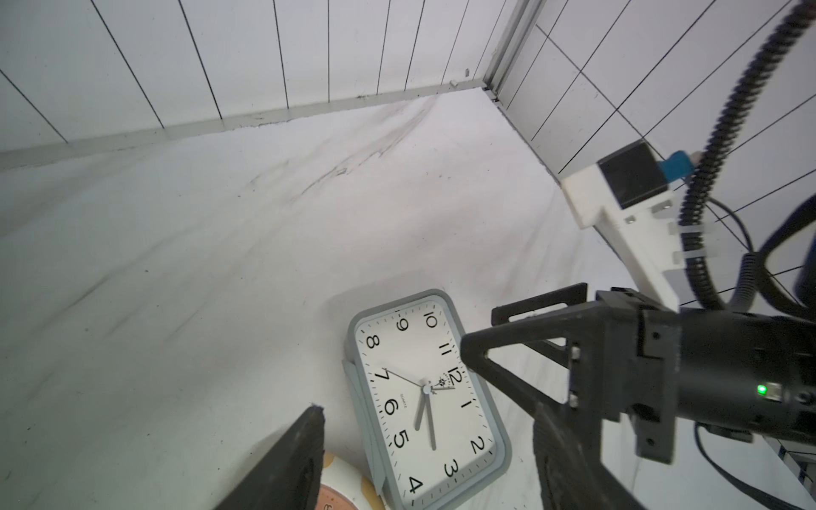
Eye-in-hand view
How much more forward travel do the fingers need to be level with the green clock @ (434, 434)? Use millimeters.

about 70 mm

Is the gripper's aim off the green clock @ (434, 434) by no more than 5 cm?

no

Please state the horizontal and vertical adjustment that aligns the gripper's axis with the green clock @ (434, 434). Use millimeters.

9 mm to the right, 116 mm down

